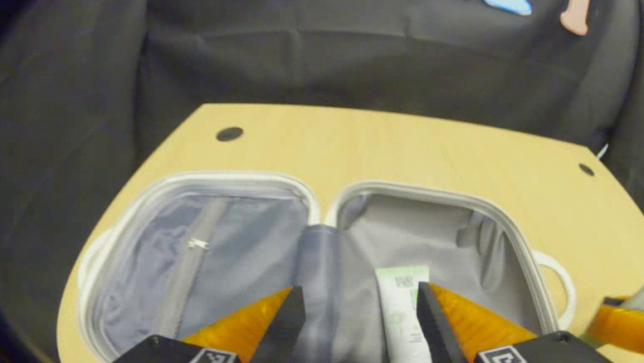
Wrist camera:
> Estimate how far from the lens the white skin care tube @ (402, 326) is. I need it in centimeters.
It's roughly 20.3 cm from the lens.
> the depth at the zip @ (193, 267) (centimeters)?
About 25.6 cm.
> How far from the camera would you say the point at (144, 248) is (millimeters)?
It's about 261 mm away.
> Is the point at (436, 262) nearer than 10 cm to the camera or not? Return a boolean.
false
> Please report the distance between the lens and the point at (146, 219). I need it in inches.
Close to 11.3 in.
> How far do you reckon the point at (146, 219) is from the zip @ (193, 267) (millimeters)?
Roughly 104 mm in a straight line.
